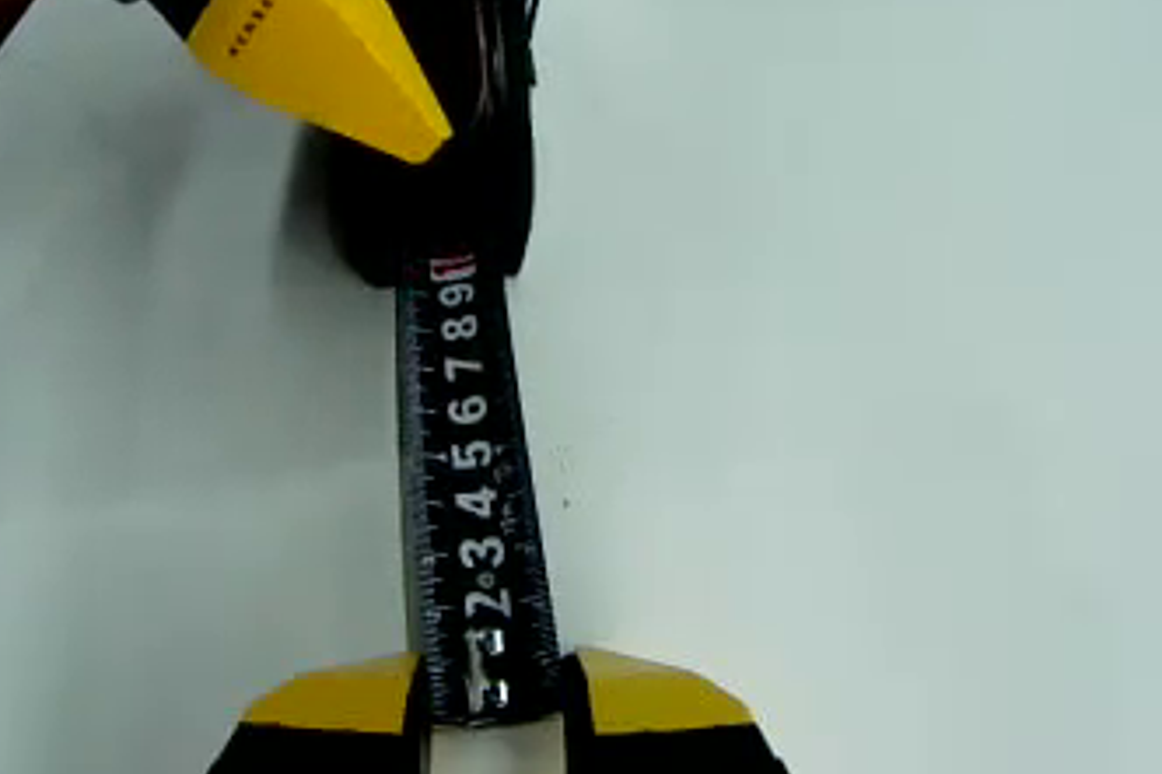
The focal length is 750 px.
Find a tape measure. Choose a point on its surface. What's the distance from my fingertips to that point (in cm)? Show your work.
Where the fingertips would meet: pixel (500, 645), depth ≈ 12.5 cm
Tape measure: pixel (484, 621), depth ≈ 11.6 cm
Ahead = object depth − fingertip depth = 11.6 − 12.5 = -0.9 cm
Right of the fingertips ≈ -0.3 cm
Down from the fingertips ≈ -0.9 cm
Straight-line distance = √(ahead² + right² + down²) = √((-0.9)² + (-0.3)² + (-0.9)²) = 1.3 cm
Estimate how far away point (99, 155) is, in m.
0.222
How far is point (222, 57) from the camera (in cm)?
11.3
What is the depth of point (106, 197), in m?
0.209
